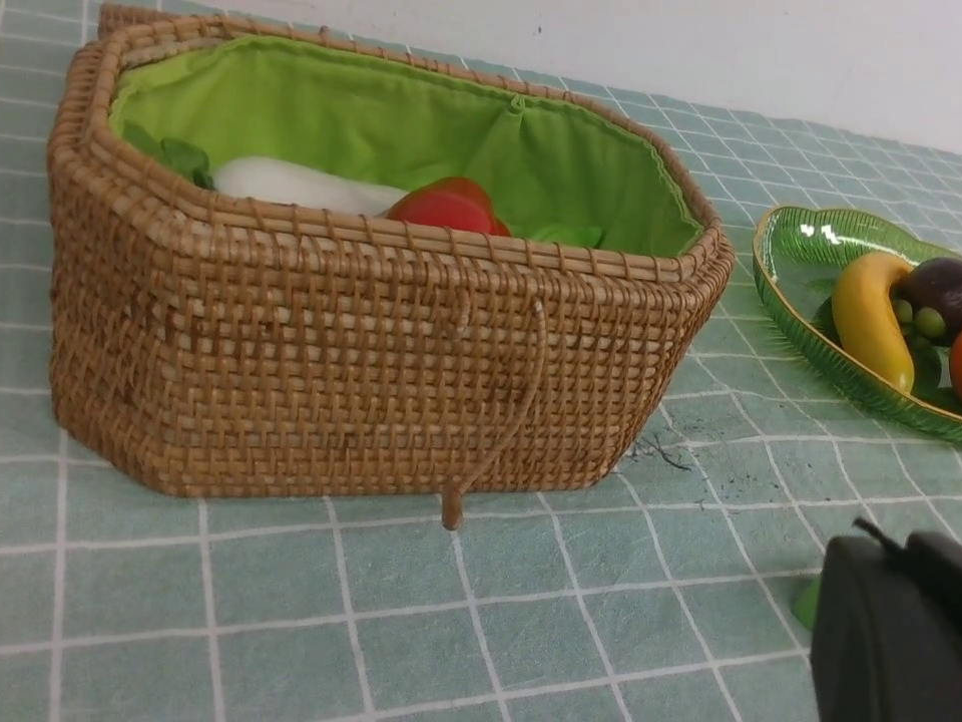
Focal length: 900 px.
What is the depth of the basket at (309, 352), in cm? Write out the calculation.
Physical size ≈ 24.3 cm
Edges: (54, 238), (707, 318)
Size in the image = √((707 - 54)² + (318 - 238)²) = 658 px
Distance = focal length × physical size / size in the image = 900 × 24.3 / 658 = 33.2 cm
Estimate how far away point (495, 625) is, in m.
0.36
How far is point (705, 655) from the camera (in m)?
0.38
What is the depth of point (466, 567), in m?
0.38
